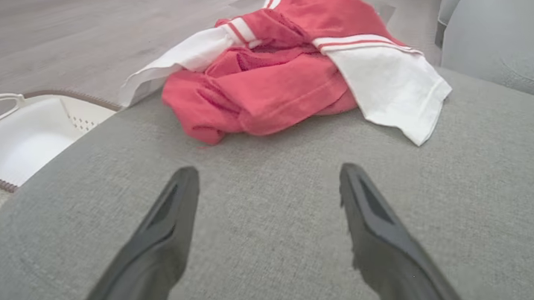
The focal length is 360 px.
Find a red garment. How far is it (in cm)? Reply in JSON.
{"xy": [272, 85], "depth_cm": 27.7}
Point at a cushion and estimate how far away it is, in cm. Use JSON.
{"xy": [530, 42], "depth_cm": 74.9}
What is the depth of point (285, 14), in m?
0.341
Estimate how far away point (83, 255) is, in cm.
20.4
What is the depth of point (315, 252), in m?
0.216
